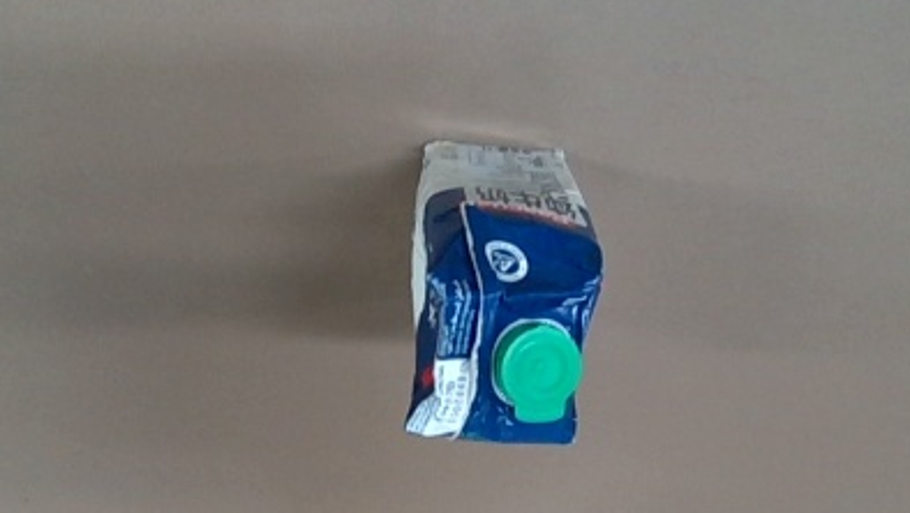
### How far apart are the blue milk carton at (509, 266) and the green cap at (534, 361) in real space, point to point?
Around 36 mm, point to point.

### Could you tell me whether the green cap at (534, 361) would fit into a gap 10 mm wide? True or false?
false

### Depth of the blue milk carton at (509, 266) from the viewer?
The blue milk carton at (509, 266) sits about 329 mm away.

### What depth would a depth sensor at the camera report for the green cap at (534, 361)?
324 mm.

